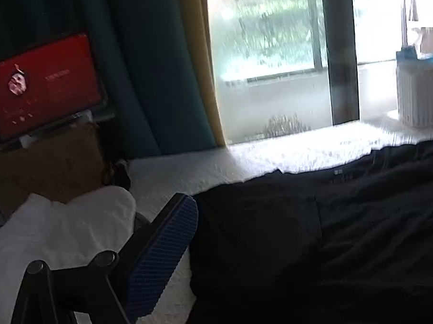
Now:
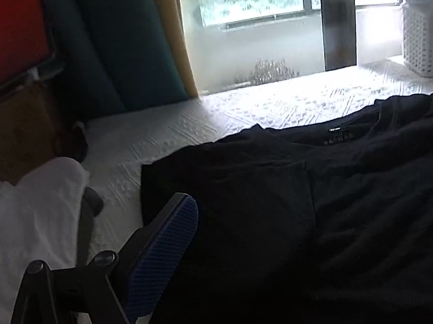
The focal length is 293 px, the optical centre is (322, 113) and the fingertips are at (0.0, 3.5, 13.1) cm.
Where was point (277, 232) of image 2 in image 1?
[293, 243]
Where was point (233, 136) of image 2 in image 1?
[259, 178]
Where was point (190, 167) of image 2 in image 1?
[223, 199]
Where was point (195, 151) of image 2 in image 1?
[227, 188]
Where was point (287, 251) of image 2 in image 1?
[300, 254]
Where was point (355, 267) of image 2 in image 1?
[349, 266]
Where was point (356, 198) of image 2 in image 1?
[354, 219]
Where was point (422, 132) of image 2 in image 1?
[407, 172]
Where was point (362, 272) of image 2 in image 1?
[354, 269]
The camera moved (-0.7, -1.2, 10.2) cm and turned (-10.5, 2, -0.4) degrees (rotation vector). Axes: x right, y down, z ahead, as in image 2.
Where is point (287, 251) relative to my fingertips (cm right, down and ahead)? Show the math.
In image 1: (300, 254)
Lens distortion: large, but it mostly cancels out here
Corrected for the turn = (300, 254) rotated by (10.5, -2, 0.4) degrees = (291, 193)
Disparity in y = 193 - 251 = -58 px
Pixels from centre = 193 - 113 = 80 px
Depth = (focal length * move down - pixels from centre * move ahead) / disparity = (293 * (-1.2) - 80 * 10.2) / (-58) = (-351.6 - 816) / (-58) = -1167.6 / (-58) = 20.1 cm
Right of the camera ≈ -2.7 cm
Down from the camera ≈ 10.4 cm
Offset = (right, down, depth) - fingertips = (-2.7, 10.4, 20.1) - (0.0, 3.5, 13.1) = (-2.7, 6.9, 7.0) cm
Is that point where the fingertips would close? no
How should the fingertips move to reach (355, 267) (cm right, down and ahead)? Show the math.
In image 1: (349, 266)
Lens distortion: large, but it mostly cancels out here
Corrected for the turn = (349, 266) rotated by (10.5, -2, 0.4) degrees = (336, 203)
Disparity in y = 203 - 267 = -64 px
Pixels from centre = 203 - 113 = 90 px
Depth = (focal length * move down - pixels from centre * move ahead) / disparity = (293 * (-1.2) - 90 * 10.2) / (-64) = (-351.6 - 918) / (-64) = -1269.6 / (-64) = 19.8 cm
Right of the camera ≈ 2.4 cm
Down from the camera ≈ 11.7 cm
Offset = (right, down, depth) - fingertips = (2.4, 11.7, 19.8) - (0.0, 3.5, 13.1) = (2.4, 8.2, 6.7) cm
Is that point where the fingertips would close? no
